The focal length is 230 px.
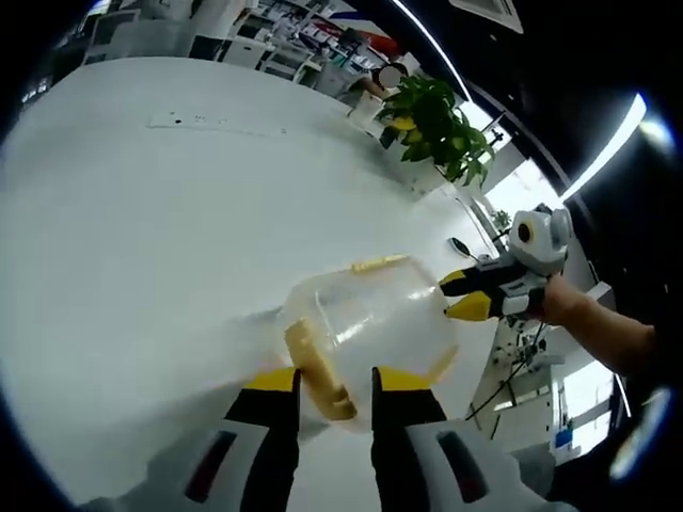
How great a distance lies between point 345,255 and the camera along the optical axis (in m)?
0.291

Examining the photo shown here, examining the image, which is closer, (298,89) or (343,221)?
(343,221)

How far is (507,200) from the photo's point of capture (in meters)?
3.913

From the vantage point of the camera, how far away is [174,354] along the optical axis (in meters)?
0.121

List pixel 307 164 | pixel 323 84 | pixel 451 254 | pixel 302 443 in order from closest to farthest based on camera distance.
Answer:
pixel 302 443, pixel 307 164, pixel 451 254, pixel 323 84

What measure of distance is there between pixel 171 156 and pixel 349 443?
0.369 meters

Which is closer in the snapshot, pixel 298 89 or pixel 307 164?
pixel 307 164

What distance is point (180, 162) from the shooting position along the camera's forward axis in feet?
0.673

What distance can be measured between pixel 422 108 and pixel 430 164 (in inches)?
6.32

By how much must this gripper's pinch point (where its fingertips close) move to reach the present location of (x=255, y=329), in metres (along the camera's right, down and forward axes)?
(-0.066, 0.004, 0.049)

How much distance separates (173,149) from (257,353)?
26.7 cm

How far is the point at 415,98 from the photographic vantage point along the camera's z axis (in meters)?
0.447

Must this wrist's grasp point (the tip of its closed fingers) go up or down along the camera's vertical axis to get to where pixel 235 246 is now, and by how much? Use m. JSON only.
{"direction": "up", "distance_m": 0.067}

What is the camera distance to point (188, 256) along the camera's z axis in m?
0.166

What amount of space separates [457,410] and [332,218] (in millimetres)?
355

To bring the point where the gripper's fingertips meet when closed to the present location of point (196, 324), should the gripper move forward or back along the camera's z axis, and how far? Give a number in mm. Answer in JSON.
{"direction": "forward", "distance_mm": 20}

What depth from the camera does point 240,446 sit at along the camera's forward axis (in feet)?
0.147

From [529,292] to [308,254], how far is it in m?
0.254

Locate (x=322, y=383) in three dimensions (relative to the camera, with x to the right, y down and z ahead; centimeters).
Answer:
(-0.8, 6.3, 10.7)

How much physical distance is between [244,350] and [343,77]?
1.899 meters

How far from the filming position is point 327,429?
0.155 metres

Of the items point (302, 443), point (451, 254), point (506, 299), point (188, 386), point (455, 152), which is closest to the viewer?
point (188, 386)

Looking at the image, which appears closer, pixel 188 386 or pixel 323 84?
pixel 188 386

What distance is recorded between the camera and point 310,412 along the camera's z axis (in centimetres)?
15.8

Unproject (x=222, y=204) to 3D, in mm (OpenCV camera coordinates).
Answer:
(-125, -64, 216)

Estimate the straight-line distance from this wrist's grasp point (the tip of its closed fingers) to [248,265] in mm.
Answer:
122

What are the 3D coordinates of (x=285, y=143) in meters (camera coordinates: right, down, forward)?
(-0.096, -0.220, 0.364)
